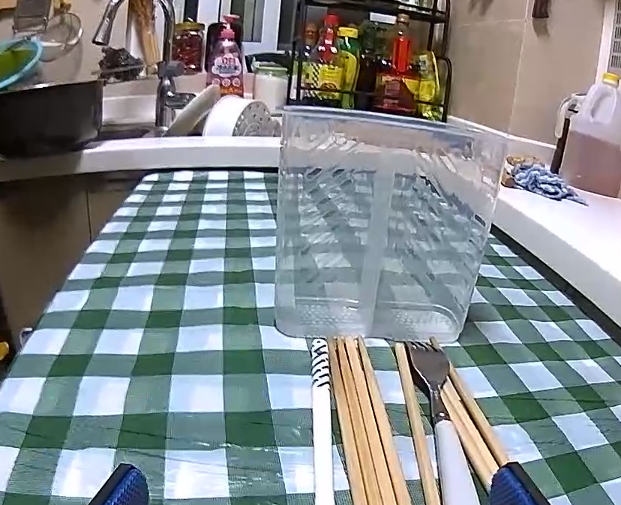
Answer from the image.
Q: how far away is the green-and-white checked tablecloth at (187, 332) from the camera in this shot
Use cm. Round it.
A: 31 cm
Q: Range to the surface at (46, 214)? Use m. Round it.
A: 0.73 m
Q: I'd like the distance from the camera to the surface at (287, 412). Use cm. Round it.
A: 24 cm
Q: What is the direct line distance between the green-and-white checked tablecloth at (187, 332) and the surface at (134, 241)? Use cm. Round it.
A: 20 cm
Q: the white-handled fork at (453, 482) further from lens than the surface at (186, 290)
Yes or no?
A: no
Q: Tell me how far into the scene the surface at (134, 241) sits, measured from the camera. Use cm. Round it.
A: 46 cm
